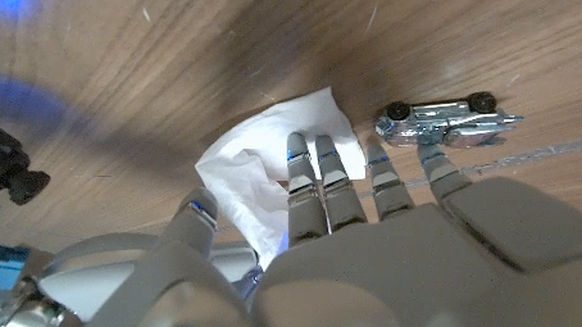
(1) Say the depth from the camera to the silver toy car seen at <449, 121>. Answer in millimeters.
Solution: 161 mm
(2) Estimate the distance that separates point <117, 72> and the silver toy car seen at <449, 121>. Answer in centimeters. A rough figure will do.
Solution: 19 cm
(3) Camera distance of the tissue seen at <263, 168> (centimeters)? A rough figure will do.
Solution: 20 cm
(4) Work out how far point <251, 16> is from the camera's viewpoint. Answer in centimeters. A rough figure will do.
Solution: 12 cm
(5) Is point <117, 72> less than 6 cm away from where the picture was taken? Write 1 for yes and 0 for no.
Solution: 0
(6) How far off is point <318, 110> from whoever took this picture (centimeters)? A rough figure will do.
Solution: 16 cm
